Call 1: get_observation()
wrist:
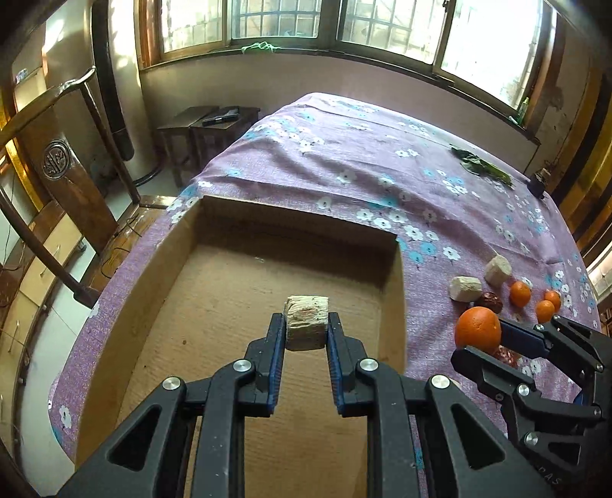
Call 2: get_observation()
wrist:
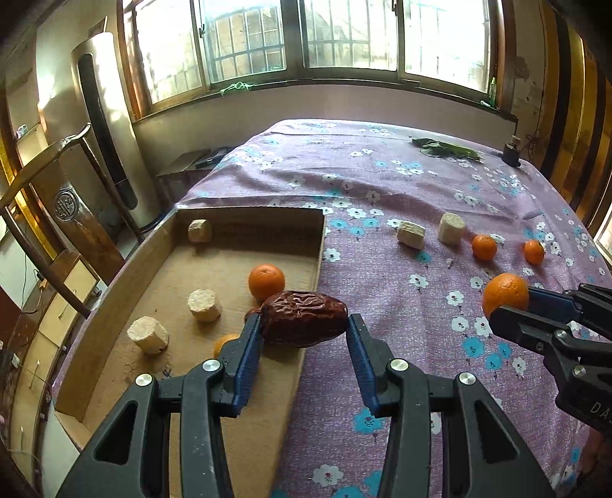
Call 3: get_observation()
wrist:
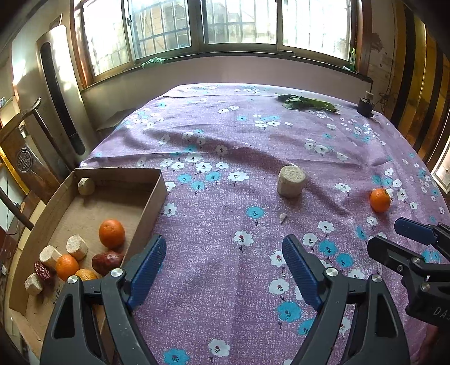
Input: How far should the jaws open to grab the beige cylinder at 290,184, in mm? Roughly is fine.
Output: Around 34 millimetres across.
